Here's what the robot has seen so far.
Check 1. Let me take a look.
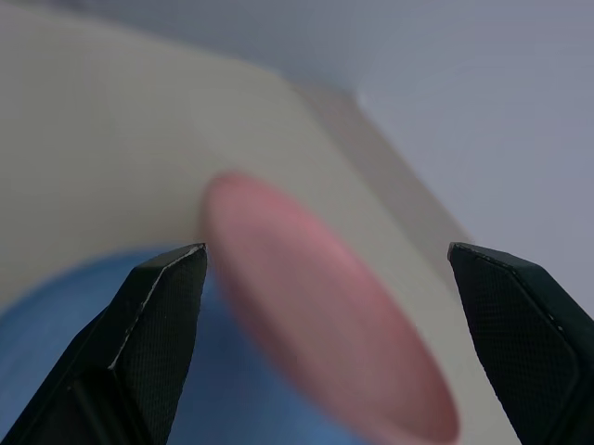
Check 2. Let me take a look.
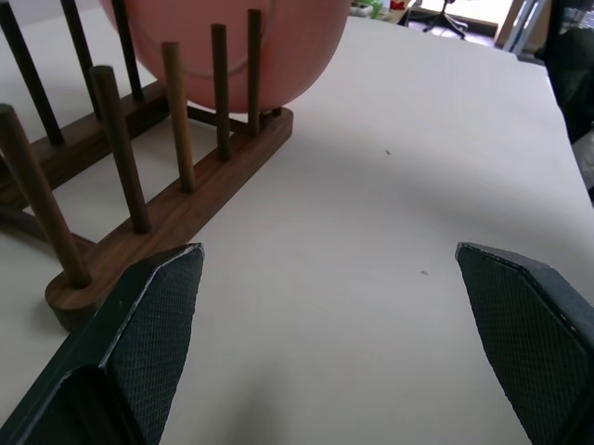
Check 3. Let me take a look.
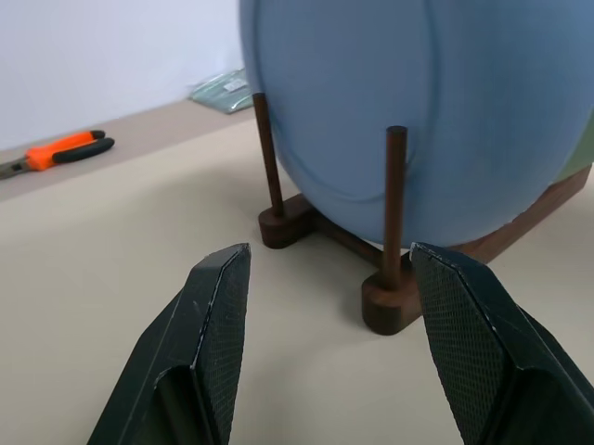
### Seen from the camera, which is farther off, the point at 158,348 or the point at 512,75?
I think the point at 512,75.

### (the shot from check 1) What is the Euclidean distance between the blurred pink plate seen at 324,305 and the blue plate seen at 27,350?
Straight line: 16.8 cm.

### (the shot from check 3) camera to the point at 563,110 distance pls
About 10.8 cm from the camera.

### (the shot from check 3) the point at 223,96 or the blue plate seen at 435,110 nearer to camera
The blue plate seen at 435,110, I think.

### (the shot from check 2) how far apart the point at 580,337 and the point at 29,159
About 14.8 cm apart.

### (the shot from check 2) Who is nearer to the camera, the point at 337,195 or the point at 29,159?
The point at 29,159 is nearer.

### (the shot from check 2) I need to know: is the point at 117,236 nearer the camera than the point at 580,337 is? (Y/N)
N.

